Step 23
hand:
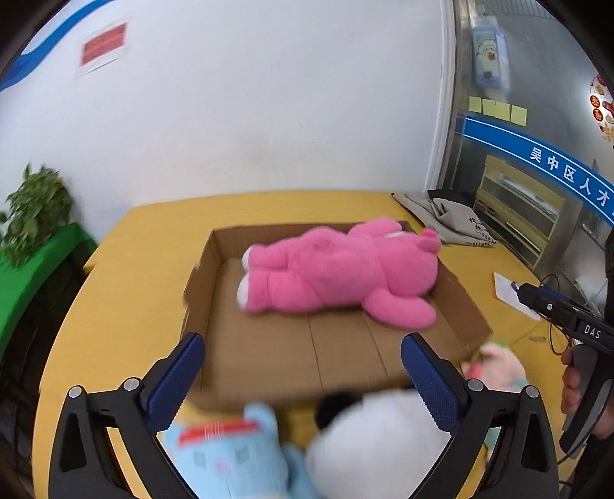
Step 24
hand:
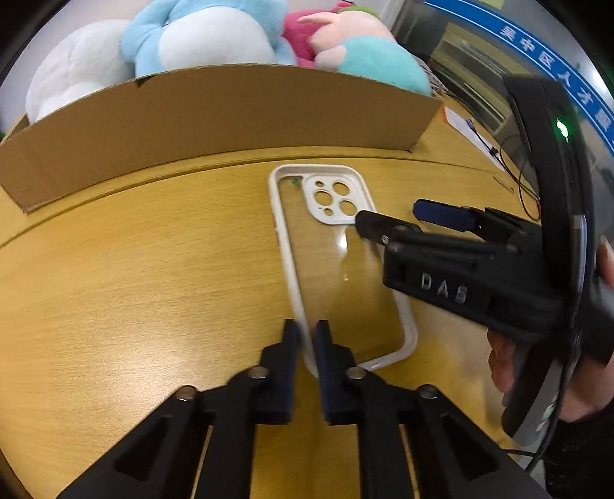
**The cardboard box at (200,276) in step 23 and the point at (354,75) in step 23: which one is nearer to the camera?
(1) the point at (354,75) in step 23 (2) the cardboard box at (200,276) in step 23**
2

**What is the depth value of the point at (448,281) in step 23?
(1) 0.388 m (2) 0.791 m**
1

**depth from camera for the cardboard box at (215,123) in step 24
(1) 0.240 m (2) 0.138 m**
2

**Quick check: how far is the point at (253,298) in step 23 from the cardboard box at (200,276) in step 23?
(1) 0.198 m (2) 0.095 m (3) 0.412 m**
2

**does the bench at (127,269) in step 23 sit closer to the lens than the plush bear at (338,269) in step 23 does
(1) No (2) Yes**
1

